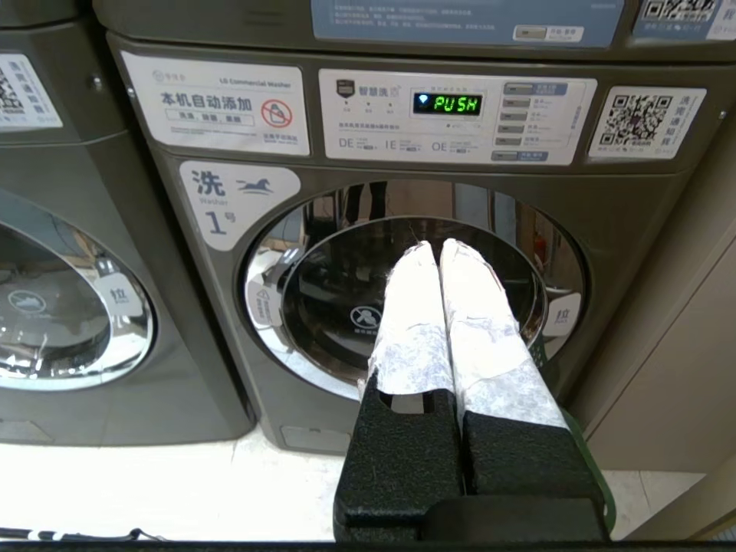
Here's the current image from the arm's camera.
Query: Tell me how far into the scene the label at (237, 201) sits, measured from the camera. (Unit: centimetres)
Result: Looks like 64.5 cm.
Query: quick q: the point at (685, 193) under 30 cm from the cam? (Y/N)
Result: N
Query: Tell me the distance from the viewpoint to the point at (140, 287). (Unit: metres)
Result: The camera is 0.825 m from the point at (140, 287).
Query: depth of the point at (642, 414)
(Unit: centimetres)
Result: Roughly 97.7 cm.
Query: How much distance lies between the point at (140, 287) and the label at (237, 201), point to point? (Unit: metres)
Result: It's about 0.292 m.
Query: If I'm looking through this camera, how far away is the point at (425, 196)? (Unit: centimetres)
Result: 61.7 cm or so.
